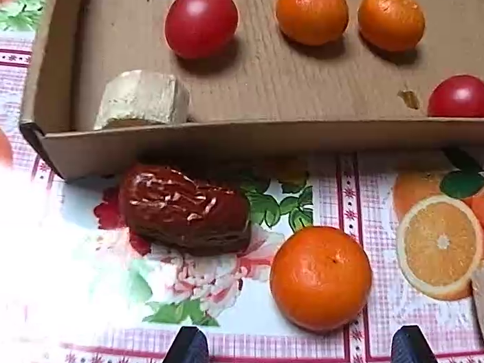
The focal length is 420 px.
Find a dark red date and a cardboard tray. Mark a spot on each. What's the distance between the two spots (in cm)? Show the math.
Dark red date: pixel (183, 212), depth ≈ 12.9 cm
Cardboard tray: pixel (268, 97), depth ≈ 17.4 cm
Gap in the image plane ≈ 5.5 cm
Depth gap = 17.4 - 12.9 = 4.5 cm
Total distance = √(gap in the image plane² + depth gap²) = √(5.5² + 4.5²) = 7.1 cm
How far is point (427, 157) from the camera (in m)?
0.19
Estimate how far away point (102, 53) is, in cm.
16.4
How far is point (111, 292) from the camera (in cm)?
13.4
